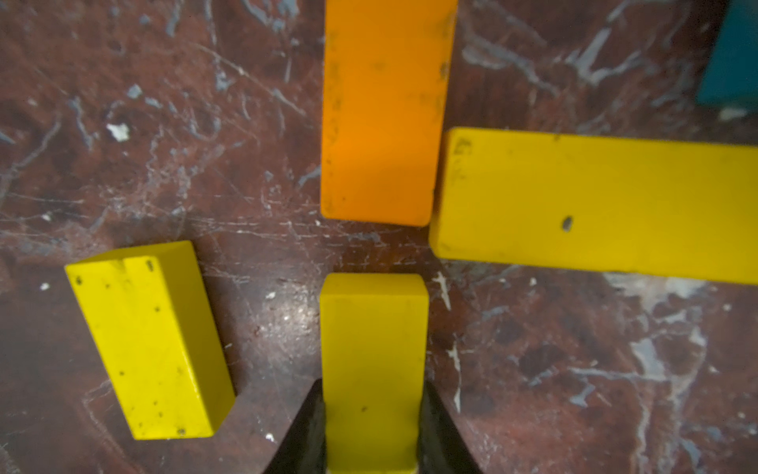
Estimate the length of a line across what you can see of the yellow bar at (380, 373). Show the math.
Actual size ≈ 2.9 cm
Opposite edges: (323, 373), (423, 373)
Apparent size = 423 − 323 = 100 px
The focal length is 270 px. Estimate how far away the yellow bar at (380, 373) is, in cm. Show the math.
Distance from the camera = focal length × actual size / apparent size = 270 × 2.9 / 100 = 7.8 cm
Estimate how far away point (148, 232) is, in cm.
8.9
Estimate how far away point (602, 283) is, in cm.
8.3
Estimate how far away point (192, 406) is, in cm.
8.6
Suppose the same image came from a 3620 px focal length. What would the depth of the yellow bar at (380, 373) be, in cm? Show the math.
Distance from the camera = focal length × actual size / apparent size = 3620 × 2.9 / 100 = 105.0 cm
